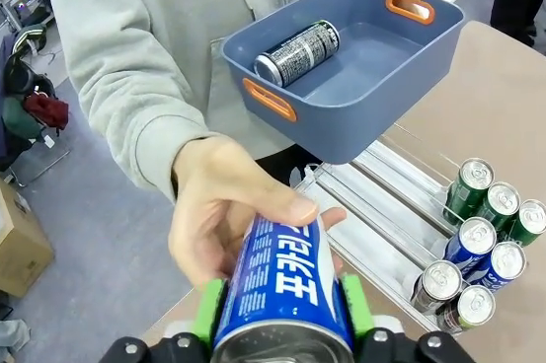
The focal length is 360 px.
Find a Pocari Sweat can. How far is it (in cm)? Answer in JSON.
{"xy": [284, 336], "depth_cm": 10.2}
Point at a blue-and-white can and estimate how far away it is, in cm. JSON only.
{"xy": [473, 241], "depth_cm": 40.3}
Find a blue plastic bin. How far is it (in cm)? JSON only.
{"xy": [319, 114], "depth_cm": 32.9}
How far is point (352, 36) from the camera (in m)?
0.509
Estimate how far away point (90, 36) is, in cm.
36.2
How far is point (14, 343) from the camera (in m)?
1.362
